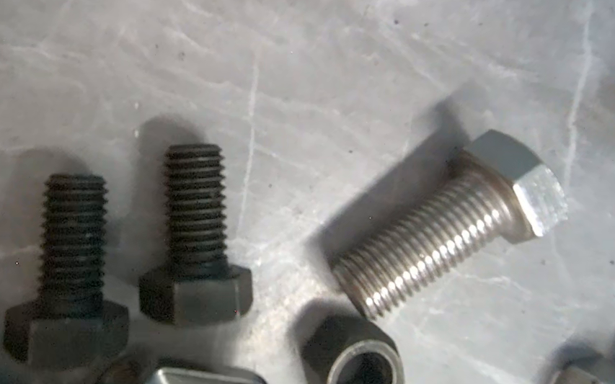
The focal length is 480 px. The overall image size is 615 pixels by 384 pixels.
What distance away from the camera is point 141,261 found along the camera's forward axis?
0.109 m

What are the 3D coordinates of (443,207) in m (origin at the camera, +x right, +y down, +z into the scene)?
(0.029, 0.003, 0.122)

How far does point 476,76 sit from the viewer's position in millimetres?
138

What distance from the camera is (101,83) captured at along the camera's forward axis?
98 mm

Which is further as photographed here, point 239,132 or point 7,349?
point 239,132

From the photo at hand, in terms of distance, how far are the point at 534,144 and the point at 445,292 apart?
0.045 m

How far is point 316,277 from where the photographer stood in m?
0.128

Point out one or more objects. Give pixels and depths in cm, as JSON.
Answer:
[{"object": "black nut", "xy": [352, 369], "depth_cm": 13.2}]

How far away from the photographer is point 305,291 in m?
0.127

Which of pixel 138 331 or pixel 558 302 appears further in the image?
pixel 558 302

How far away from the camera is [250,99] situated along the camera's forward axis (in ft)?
0.372

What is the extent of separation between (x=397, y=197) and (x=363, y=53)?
0.036 metres

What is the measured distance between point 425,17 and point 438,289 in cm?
6.7

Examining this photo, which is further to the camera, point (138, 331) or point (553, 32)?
point (553, 32)

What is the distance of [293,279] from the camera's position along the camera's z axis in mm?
125

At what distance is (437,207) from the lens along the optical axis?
0.401ft

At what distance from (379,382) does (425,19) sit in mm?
85

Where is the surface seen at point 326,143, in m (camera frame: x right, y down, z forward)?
(0.004, -0.012, 0.123)
